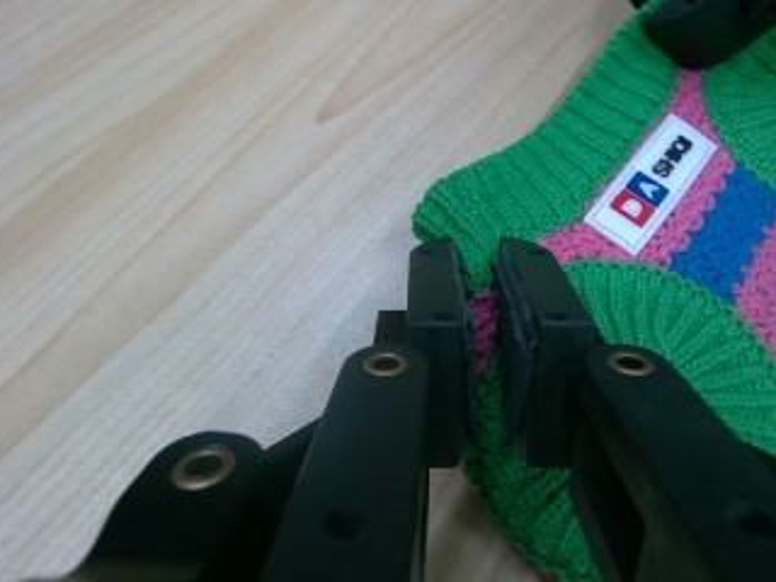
1. width check, the white label seen at column 636, row 200 vs 3 centimeters: is it wider
No.
